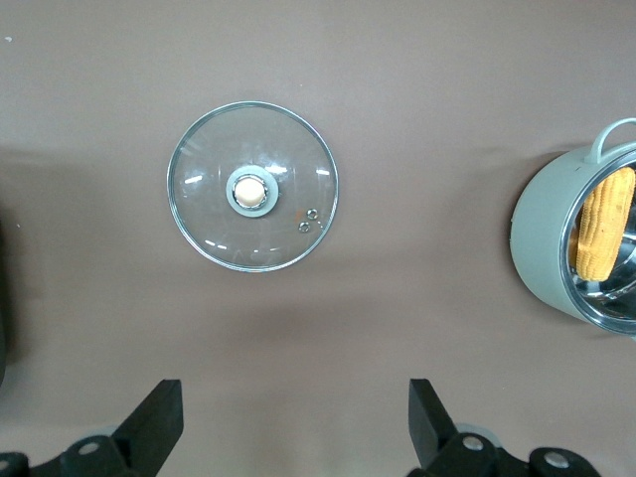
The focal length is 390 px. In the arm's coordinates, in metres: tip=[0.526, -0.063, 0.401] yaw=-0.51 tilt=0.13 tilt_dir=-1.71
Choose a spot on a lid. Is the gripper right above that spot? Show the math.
Lid: pixel (252, 176)
Where the gripper would land: (301, 228)
Offset right in the picture ≈ -0.061 m
Offset up in the picture ≈ 0.078 m
Picture right, in the arm's axes = (cos(yaw), sin(yaw)) = (cos(-0.51), sin(-0.51)) = (0.873, -0.488)
Picture up, in the arm's axes = (-sin(yaw), cos(yaw)) = (0.488, 0.873)
Move = offset right × picture right + offset up × picture up = -0.061 × (0.873, -0.488) + 0.078 × (0.488, 0.873) = (-0.015, 0.098) m
New position = tip + move = (0.526, -0.063) + (-0.015, 0.098) = (0.511, 0.035) m
Distance to move = √((-0.015)² + 0.098²) = 0.099 m
Lined up (within 0.02 m)? 0.099 ≥ 0.02, so no
